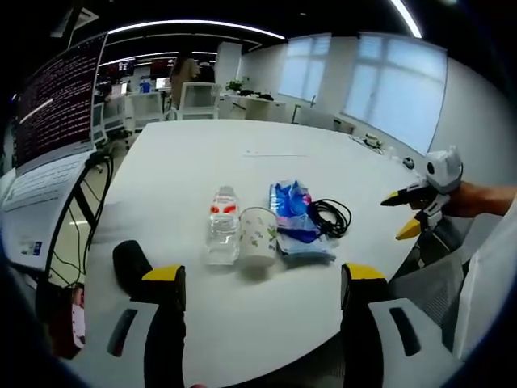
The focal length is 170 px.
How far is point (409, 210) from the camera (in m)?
0.517
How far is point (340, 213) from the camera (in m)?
0.397
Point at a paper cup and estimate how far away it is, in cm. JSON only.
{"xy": [258, 237], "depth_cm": 23.8}
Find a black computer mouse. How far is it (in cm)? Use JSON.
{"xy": [131, 260], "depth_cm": 18.7}
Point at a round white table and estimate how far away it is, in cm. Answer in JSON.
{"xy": [203, 153], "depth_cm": 55.9}
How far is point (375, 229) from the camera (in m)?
0.386
